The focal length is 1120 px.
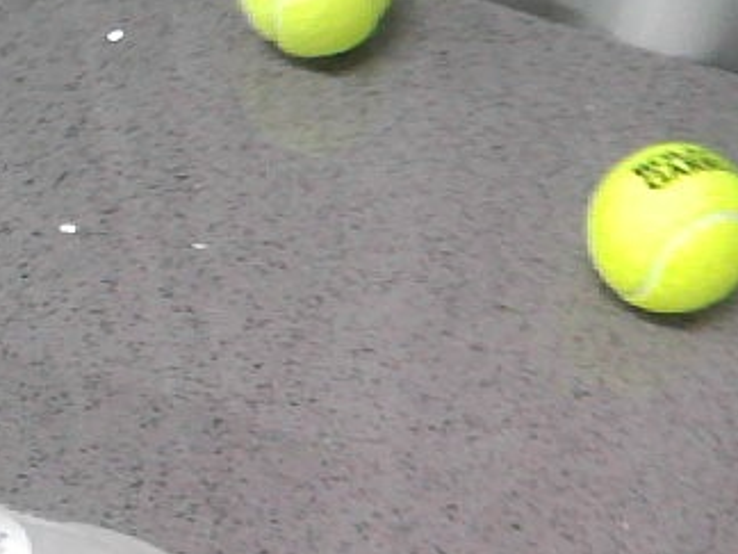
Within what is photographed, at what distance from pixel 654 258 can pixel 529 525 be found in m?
0.111

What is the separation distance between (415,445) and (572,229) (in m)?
0.131

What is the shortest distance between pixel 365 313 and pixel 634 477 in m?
0.125

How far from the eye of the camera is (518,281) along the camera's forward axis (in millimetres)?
468

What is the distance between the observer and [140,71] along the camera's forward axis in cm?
53.0

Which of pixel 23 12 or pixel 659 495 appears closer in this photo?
pixel 659 495

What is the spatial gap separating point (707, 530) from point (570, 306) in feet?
0.356

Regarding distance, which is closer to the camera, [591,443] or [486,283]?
[591,443]

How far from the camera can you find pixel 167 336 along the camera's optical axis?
44.3 cm

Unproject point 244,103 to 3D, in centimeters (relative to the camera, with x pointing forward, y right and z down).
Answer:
(52.2, -5.6, -7.8)

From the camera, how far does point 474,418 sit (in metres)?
0.426

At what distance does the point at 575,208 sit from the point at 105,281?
0.201 meters

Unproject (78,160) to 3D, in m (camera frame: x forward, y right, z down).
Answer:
(0.495, -0.123, -0.049)

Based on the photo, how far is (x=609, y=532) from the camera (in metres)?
0.399

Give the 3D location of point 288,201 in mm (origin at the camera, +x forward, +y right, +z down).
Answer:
(487, -34, -32)

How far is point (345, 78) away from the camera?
53.4cm

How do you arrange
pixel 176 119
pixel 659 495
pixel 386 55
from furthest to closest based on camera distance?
pixel 386 55, pixel 176 119, pixel 659 495

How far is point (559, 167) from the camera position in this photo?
508 millimetres

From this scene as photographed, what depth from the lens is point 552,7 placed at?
0.603m

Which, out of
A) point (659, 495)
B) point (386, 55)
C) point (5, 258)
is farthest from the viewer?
point (386, 55)

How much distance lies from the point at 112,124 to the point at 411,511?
225 mm

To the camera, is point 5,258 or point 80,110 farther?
point 80,110

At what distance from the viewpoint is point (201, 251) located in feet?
1.537
